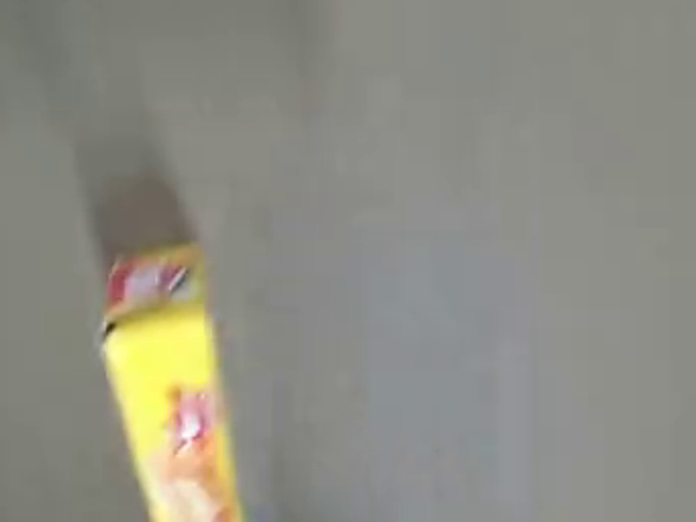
Input: Has the spot at pixel [13, 17] got more than 0.2 meters of space between it and the camera? Write 1 for yes and 0 for no.
Output: 1
Input: Estimate depth: the spot at pixel [174, 219]. Tell me briefly.
Output: Around 0.354 meters.
Input: What distance separates the spot at pixel [668, 184] from the camera? Answer in a sentence.
Output: Its depth is about 0.373 meters.
Input: Checking: how far is the spot at pixel [578, 33] from my camera right now? Answer in a sentence.
Output: It's about 0.350 meters away.
Input: Does the gap between the lens and the spot at pixel [9, 135] exceed 0.5 meters? Write 1 for yes and 0 for no.
Output: 0
Input: What depth would a depth sensor at the camera report for the spot at pixel [409, 239]? Tell me briefly.
Output: 0.368 meters or so.
